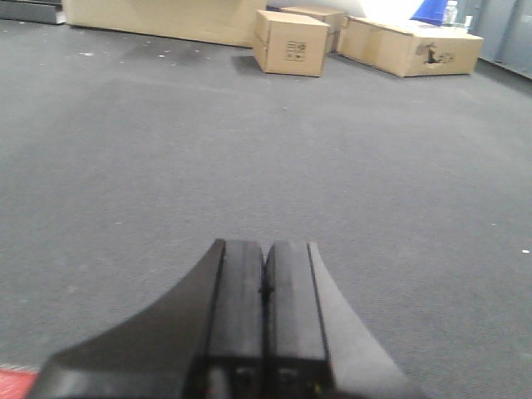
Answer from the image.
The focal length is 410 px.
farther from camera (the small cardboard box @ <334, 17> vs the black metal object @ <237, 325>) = small cardboard box
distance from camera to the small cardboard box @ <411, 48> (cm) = 87.9
